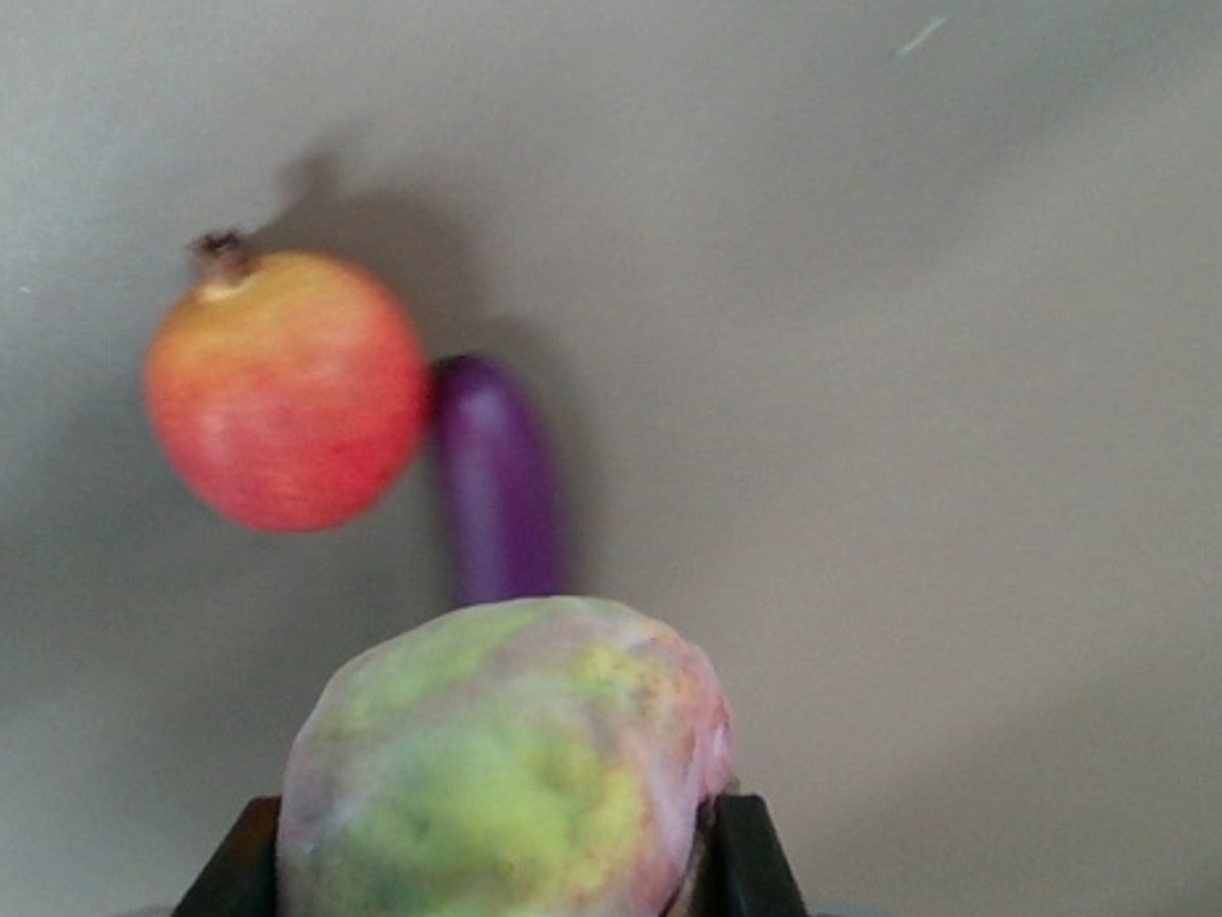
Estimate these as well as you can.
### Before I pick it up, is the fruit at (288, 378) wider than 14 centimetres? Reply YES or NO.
NO

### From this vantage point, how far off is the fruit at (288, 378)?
around 10.1 inches

